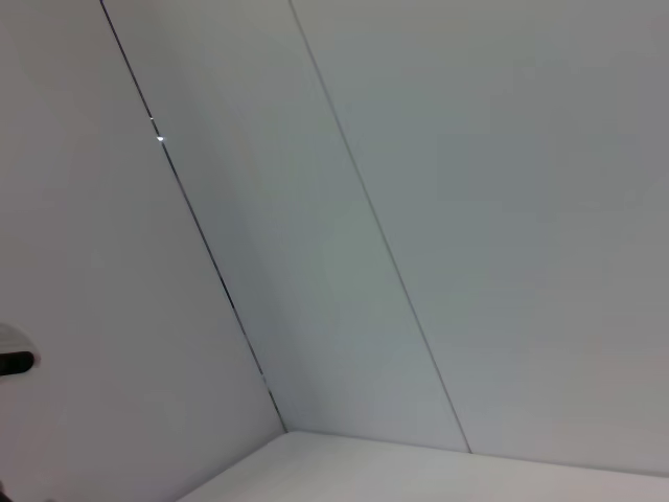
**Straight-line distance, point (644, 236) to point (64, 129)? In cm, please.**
73.8

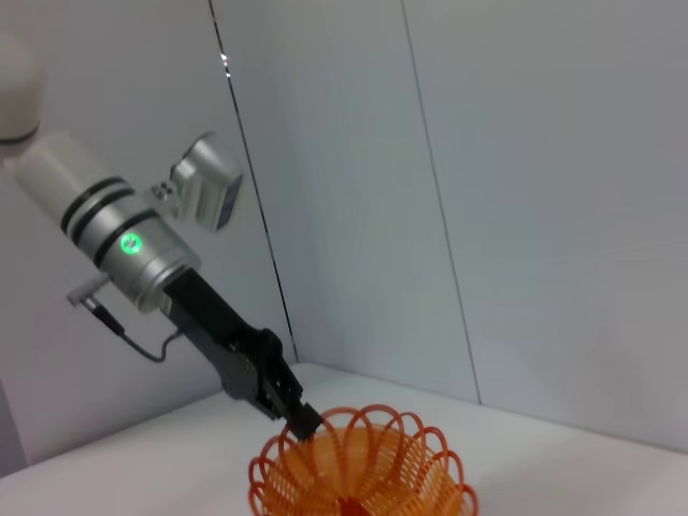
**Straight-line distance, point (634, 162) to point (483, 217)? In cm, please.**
16.2

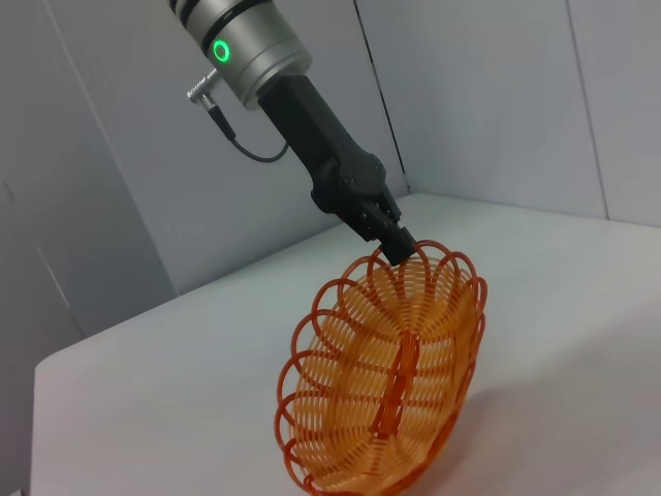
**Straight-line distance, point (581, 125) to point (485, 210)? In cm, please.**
20.2

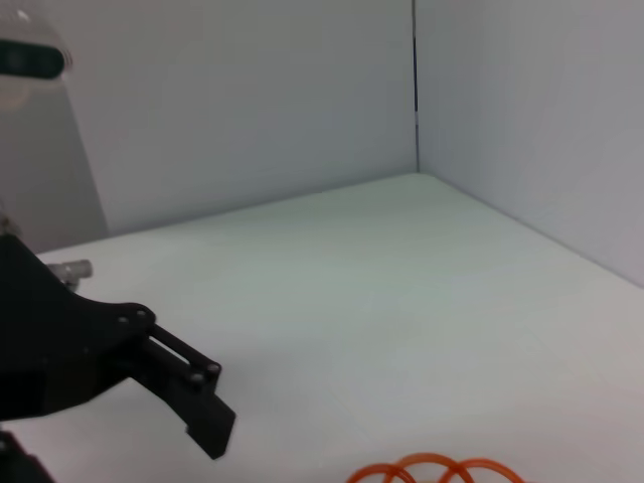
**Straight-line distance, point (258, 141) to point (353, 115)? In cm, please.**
12.1

